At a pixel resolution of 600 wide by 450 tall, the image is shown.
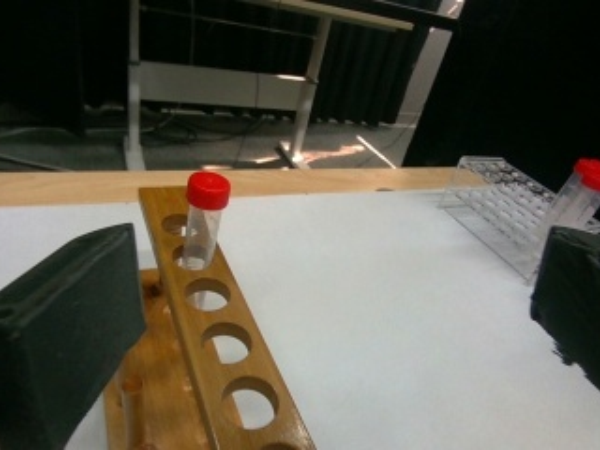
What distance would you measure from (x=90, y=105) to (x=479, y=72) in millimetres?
1755

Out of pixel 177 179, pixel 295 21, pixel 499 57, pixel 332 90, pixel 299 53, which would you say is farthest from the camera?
pixel 332 90

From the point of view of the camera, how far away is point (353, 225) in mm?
453

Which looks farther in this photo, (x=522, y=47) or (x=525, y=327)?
(x=522, y=47)

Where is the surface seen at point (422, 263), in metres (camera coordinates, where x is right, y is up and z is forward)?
(0.127, -0.040, 0.421)

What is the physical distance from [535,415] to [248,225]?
0.285 metres

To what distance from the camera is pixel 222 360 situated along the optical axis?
270 mm

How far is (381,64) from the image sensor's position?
246.3cm

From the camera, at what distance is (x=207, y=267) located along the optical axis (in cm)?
21.8

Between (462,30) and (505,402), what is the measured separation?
1.446m

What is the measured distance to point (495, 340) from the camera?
35.0 centimetres

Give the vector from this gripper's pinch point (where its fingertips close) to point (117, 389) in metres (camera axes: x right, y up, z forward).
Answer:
(-0.110, -0.083, 0.109)

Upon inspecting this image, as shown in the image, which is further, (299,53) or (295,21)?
(299,53)

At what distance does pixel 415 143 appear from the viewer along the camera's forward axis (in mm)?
1657

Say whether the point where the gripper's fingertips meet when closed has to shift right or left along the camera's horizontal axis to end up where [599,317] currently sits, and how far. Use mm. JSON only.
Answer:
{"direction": "right", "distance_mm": 45}

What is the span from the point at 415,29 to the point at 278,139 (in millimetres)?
1099

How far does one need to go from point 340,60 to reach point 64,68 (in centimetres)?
146.1

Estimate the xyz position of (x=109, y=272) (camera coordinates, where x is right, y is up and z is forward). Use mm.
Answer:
(-36, -9, 76)

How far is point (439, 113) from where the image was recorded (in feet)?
5.145

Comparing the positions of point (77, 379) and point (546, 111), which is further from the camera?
point (546, 111)

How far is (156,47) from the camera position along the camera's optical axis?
1812 mm

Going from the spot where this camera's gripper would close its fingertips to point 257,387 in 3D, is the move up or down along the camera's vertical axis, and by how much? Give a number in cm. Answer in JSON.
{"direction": "down", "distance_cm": 6.0}

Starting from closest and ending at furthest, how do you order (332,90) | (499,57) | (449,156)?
(499,57) < (449,156) < (332,90)

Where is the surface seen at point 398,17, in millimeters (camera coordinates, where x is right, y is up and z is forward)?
(300, 632, 1240)

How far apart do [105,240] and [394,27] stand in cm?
151.9

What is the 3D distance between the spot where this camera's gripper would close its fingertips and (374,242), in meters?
0.327

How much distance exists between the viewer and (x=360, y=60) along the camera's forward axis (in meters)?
2.392
